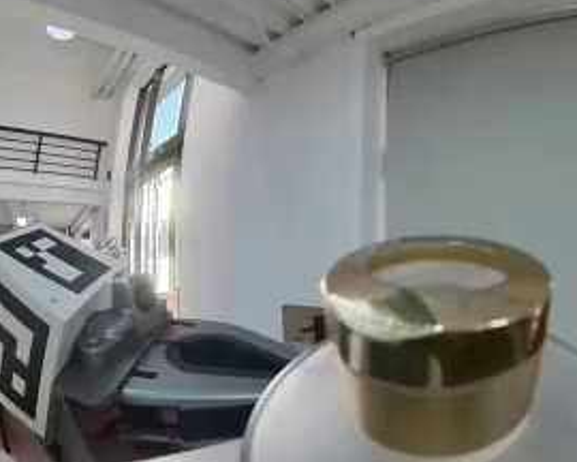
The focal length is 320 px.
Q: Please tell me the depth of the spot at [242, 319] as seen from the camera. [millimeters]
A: 2655 mm.
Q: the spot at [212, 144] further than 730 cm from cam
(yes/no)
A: No.
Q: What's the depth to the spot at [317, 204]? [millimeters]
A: 2090 mm.
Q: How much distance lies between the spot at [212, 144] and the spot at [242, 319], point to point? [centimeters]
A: 164 cm.
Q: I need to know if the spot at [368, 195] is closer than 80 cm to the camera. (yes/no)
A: No.
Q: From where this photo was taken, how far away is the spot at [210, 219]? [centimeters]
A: 315 cm.
